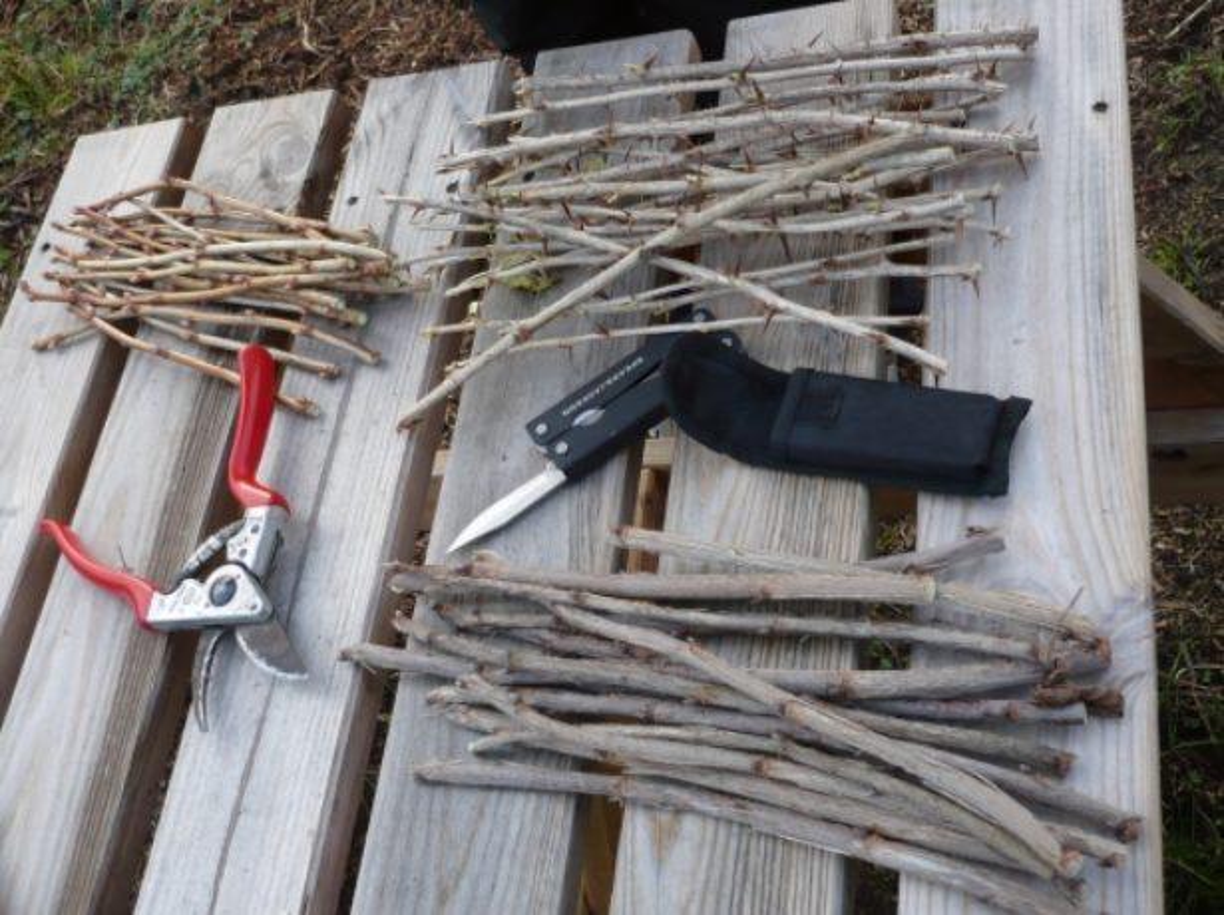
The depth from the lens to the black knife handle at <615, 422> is 92.3 cm.
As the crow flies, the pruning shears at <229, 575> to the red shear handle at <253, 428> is 8.9 cm.
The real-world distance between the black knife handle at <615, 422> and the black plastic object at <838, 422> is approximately 11.4 cm.
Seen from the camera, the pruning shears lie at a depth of 93.9 cm.
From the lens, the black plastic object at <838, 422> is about 87.8 cm away.
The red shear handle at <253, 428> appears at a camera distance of 98.8 cm.
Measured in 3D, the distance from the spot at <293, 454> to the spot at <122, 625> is 12.7 cm.
